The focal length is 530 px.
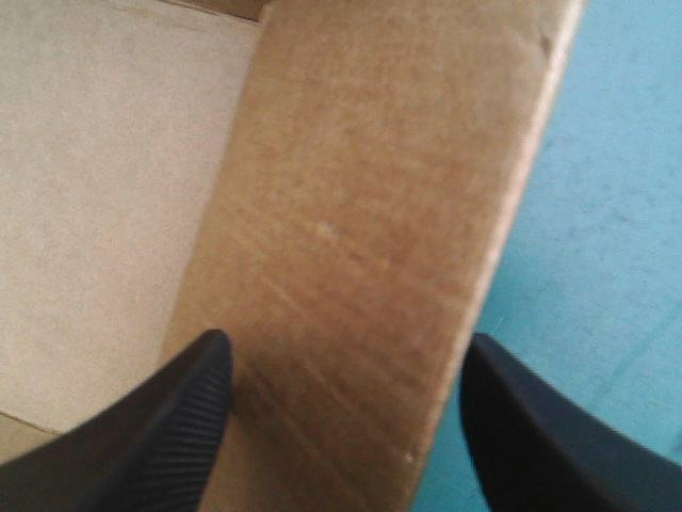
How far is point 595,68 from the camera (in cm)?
17.2

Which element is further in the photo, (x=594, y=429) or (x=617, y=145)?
(x=617, y=145)

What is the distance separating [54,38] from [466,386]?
19.1cm

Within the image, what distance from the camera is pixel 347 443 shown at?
0.314 feet

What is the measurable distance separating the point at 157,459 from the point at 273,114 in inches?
3.78

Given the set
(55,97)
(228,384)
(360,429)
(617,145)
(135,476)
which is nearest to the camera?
(135,476)

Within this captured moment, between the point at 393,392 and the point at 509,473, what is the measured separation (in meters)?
0.026

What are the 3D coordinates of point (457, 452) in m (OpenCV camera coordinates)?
(0.043, 0.080, 0.193)

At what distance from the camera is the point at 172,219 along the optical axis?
7.92 inches

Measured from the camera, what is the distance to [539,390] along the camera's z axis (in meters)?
0.093

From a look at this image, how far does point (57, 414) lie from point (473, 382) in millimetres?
184

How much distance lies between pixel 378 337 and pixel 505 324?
106 millimetres

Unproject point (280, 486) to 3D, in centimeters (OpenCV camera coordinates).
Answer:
(-1.2, 5.3, 11.0)

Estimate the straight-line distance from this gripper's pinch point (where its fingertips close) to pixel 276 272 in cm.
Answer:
2.8

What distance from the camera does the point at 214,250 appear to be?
0.166 metres

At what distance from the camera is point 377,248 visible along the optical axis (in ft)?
0.322

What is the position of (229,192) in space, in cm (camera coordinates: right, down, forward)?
(-3.5, -1.2, 16.5)

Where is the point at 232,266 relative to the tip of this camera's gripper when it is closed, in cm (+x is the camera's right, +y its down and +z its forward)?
(-3.2, -2.2, 2.8)

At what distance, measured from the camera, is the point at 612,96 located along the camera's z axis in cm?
17.2

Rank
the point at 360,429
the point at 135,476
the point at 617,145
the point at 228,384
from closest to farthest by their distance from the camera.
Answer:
the point at 135,476
the point at 360,429
the point at 228,384
the point at 617,145

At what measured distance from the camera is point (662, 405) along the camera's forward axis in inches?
7.07

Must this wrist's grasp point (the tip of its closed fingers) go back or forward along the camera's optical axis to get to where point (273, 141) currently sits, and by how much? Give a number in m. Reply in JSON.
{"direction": "forward", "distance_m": 0.023}

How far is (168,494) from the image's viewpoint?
0.279ft

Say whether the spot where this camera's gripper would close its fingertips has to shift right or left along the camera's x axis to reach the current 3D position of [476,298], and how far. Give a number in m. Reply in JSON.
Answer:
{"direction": "right", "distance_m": 0.020}

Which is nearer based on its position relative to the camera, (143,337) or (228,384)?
(228,384)

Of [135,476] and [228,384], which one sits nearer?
[135,476]
